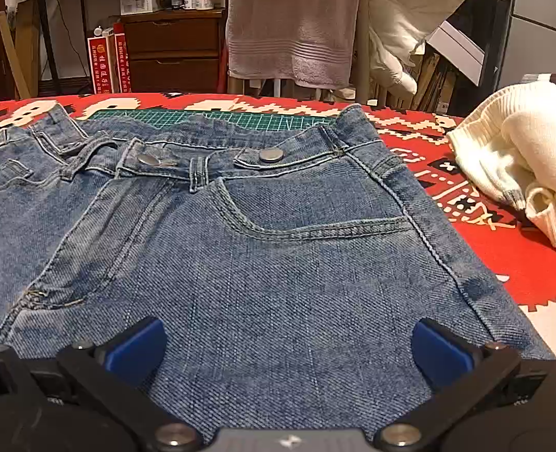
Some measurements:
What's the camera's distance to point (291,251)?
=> That's 189mm.
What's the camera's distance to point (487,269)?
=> That's 180mm.
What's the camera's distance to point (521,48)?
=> That's 1084mm.
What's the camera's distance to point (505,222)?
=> That's 234mm.
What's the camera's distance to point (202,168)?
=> That's 252mm.
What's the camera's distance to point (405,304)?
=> That's 164mm.
